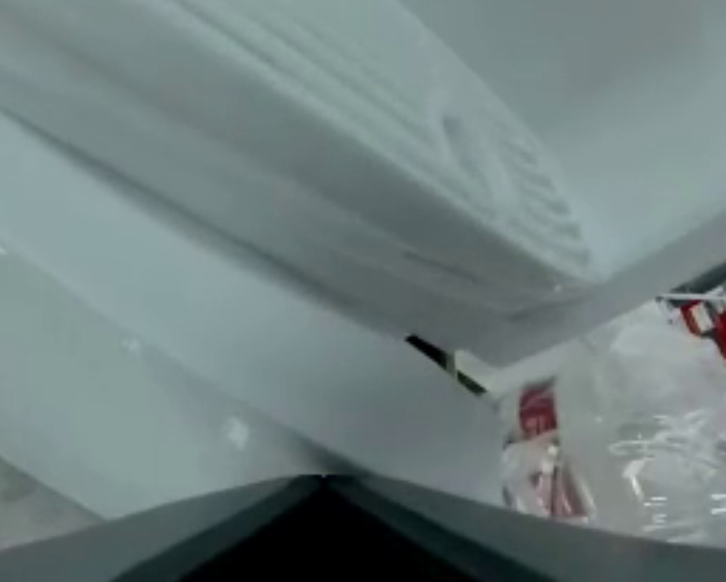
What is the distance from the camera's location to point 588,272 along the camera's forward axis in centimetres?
10.1

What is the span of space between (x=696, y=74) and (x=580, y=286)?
0.062m

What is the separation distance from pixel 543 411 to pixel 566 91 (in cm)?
53.3

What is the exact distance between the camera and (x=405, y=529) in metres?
0.078

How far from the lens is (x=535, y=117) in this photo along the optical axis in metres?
0.102

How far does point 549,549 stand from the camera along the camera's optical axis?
2.61 inches

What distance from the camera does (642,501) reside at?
0.288 meters

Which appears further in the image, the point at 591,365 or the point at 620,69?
the point at 591,365

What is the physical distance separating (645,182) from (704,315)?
2.627 feet

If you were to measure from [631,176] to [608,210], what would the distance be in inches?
0.42

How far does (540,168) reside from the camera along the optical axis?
0.332ft

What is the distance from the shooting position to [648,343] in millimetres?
479

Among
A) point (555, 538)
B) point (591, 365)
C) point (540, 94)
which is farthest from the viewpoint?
point (591, 365)

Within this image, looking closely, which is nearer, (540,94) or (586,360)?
(540,94)

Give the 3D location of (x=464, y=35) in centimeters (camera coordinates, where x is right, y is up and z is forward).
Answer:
(2.6, 6.4, 9.6)

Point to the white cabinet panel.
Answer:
(1,306)

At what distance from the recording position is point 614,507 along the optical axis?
301 millimetres

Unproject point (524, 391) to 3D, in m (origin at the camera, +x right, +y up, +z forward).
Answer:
(0.236, -0.148, 0.607)
